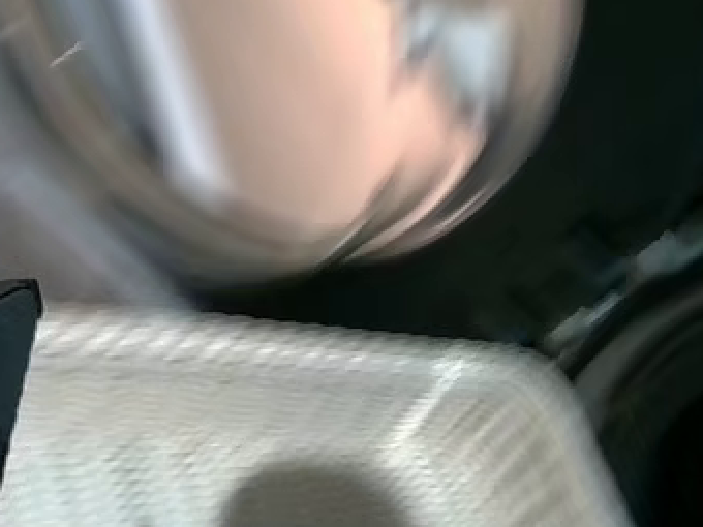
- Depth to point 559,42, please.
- roughly 12.1 inches
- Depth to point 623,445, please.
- roughly 16.6 inches
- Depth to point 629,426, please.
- roughly 16.5 inches
